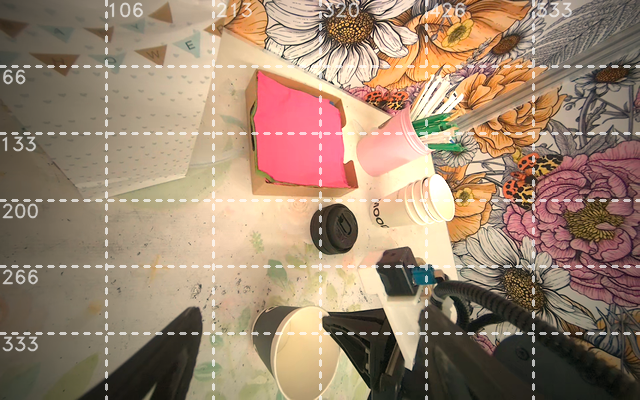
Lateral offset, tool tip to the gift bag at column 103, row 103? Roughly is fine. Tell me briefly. 145 millimetres left, roughly.
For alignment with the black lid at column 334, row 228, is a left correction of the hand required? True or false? False
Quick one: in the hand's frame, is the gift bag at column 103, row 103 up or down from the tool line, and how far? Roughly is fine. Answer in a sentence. Jog 70 millimetres up.
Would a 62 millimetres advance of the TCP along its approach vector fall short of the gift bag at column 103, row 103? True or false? True
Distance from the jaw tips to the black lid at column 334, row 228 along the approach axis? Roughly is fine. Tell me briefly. 280 millimetres forward.
